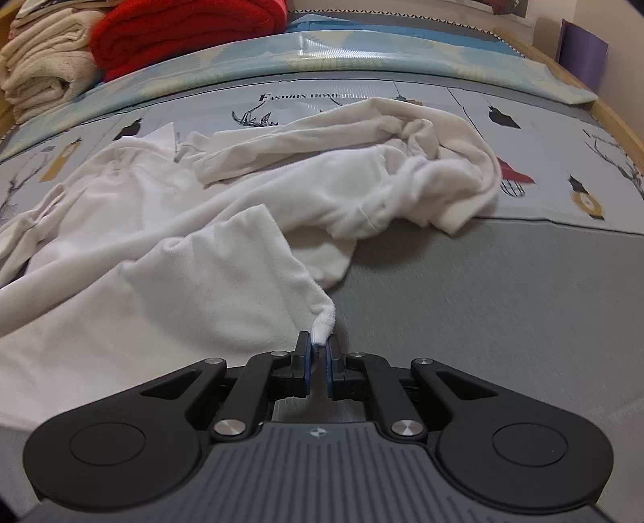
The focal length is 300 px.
Please estimate how far the point at column 179, row 186 lies from the point at column 327, row 72. Report lengths in metres. Return JSON.

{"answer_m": 0.353}

From the camera, how far is the folded red blanket, in metres? Return JSON.

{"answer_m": 0.545}

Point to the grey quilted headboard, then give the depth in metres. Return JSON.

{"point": null, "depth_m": null}

What depth would a depth sensor at the camera report for the point at column 535, row 316, in metres? Return JSON.

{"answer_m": 0.193}

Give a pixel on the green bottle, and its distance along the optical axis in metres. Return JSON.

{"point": null, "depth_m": null}

